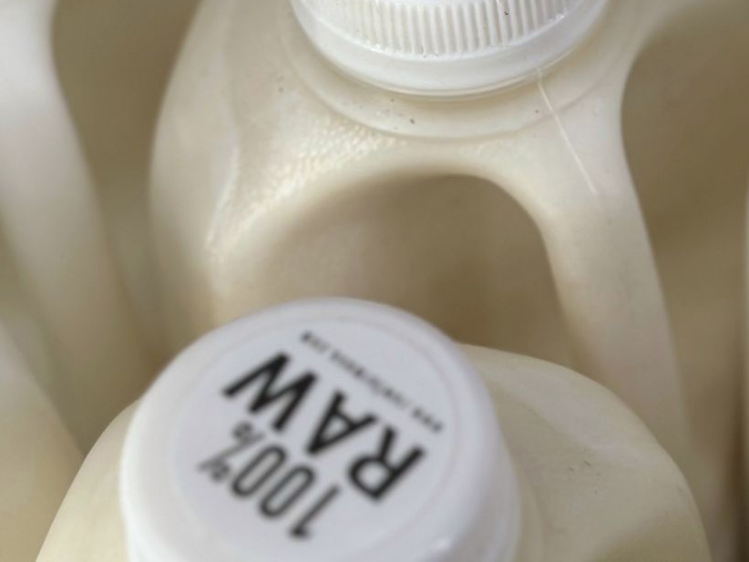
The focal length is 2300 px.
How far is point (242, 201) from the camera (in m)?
0.296
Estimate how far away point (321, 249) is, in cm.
30.2
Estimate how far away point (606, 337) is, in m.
0.301
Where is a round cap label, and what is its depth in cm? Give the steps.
Position in the image: (315, 441)
Edges: (176, 480), (456, 401)
Size in pixels = √((456 − 176)² + (480 − 401)²) = 291 px
Actual size ≈ 3.0 cm
Depth = focal length × actual size / size in pixels = 2300 × 3.0 / 291 = 23.7 cm
